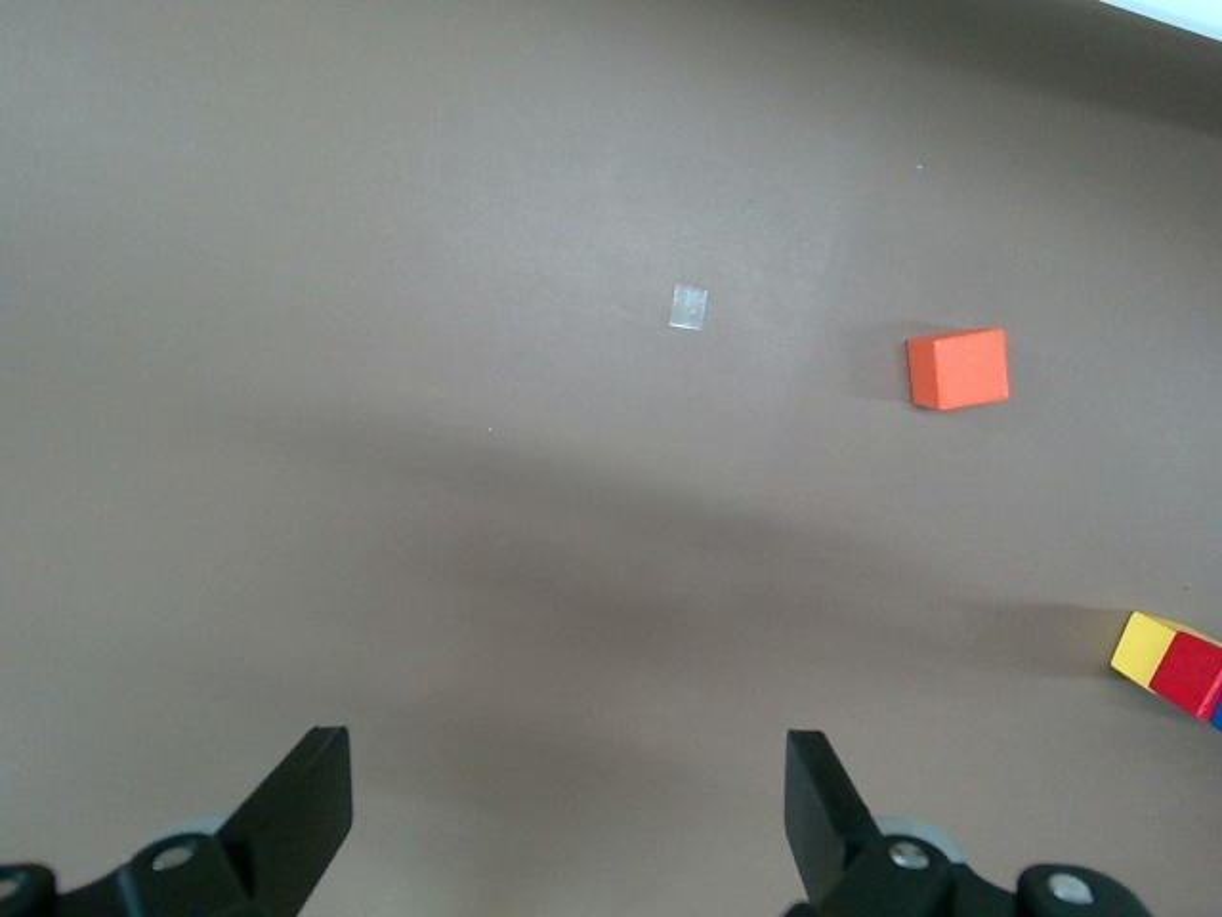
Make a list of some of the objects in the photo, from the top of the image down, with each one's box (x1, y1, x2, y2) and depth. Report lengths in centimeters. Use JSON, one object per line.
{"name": "clear plastic square", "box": [670, 285, 708, 331], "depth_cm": 54.5}
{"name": "orange cube", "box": [907, 329, 1010, 411], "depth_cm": 50.7}
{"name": "yellow red blue block", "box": [1111, 611, 1222, 730], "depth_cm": 53.3}

